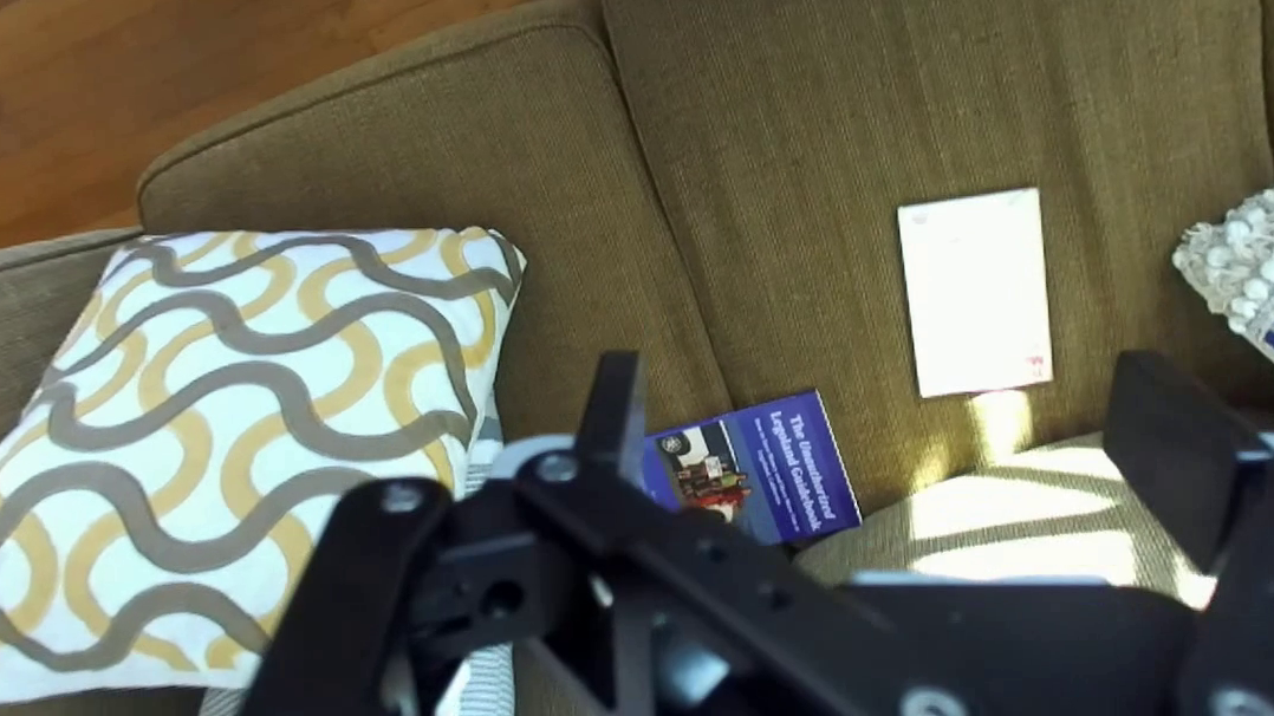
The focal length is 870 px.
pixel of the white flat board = (976, 292)
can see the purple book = yep
